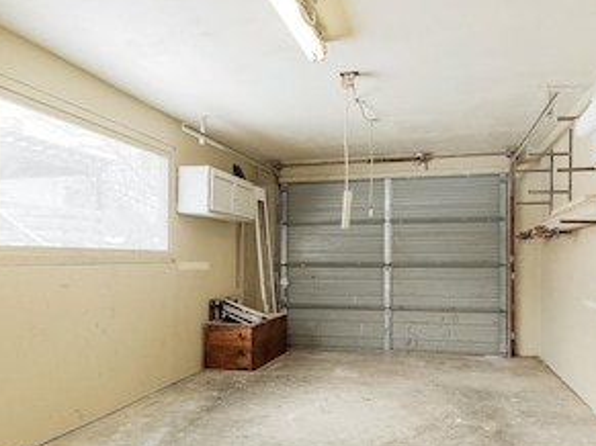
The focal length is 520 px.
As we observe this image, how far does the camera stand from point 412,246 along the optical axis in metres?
7.05

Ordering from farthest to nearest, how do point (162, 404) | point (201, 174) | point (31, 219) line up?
point (201, 174), point (162, 404), point (31, 219)

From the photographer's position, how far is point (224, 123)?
539 centimetres

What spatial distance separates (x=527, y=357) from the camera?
6584 millimetres

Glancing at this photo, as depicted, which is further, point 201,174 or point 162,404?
point 201,174

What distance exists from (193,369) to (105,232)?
202 centimetres

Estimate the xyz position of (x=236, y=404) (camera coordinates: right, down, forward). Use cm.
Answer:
(-53, 156, 434)

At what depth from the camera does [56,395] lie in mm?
3475

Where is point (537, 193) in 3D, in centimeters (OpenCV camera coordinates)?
(282, -33, 615)

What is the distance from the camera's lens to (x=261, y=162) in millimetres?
7349

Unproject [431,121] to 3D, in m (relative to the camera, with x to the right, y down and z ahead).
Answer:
(1.36, -1.01, 5.36)

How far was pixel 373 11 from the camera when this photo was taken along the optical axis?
2.96 m

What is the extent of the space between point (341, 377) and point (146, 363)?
2.04 meters

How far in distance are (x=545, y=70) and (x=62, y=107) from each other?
3.47 metres

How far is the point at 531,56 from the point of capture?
3.62m

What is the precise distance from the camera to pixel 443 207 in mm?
7000

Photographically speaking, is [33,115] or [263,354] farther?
[263,354]

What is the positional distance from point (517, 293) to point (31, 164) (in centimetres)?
583

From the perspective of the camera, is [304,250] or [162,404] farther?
[304,250]

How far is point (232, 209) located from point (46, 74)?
2.60 meters

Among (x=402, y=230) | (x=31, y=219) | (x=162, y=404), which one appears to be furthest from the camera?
(x=402, y=230)

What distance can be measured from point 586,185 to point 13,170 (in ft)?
14.9

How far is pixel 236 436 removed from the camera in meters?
3.50
